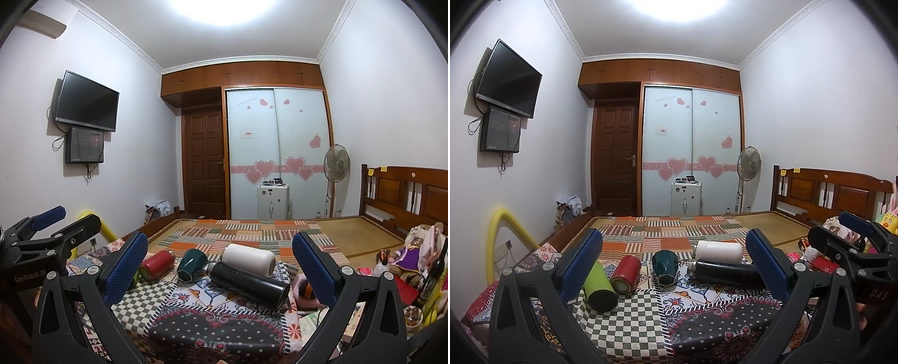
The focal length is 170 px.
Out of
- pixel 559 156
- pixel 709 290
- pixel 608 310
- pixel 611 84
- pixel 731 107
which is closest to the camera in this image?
pixel 608 310

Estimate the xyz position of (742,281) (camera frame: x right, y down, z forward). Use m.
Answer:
(0.165, 0.244, 0.337)

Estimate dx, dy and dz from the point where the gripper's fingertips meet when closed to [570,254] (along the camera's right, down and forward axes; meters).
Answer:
(-0.056, 0.005, -0.056)

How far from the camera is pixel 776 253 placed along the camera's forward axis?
2.96 inches

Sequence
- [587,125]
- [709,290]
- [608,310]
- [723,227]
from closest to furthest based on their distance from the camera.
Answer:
[608,310] → [709,290] → [723,227] → [587,125]

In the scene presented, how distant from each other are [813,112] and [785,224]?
105.1 centimetres

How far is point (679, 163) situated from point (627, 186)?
1.072 metres

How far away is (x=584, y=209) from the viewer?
2.712 m

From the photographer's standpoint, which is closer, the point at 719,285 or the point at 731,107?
the point at 719,285

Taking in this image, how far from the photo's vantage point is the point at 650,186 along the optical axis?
7.803 ft

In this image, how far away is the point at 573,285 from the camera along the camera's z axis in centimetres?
6.4

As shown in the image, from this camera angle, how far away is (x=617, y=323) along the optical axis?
0.235 m

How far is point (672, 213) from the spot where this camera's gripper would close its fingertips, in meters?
1.991

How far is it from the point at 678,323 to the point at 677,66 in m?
2.817

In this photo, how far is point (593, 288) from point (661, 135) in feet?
7.331

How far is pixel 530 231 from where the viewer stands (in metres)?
1.134

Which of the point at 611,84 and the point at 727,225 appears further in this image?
the point at 611,84

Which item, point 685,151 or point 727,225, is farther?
point 685,151

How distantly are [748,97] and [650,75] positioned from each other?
4.926 feet

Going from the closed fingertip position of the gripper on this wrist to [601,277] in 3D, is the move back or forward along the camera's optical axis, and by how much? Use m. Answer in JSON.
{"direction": "forward", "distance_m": 0.191}

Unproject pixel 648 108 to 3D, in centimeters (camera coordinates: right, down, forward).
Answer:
(-36.2, -102.4, 227.6)

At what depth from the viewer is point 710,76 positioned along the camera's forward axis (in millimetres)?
2296

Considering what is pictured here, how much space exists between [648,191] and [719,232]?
1372 mm

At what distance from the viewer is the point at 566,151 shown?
2.006 metres

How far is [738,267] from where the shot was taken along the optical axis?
359mm

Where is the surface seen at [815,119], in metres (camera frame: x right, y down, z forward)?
(1.250, -0.537, 1.074)

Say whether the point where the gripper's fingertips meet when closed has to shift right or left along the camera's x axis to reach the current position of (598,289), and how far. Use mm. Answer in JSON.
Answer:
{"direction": "left", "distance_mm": 150}
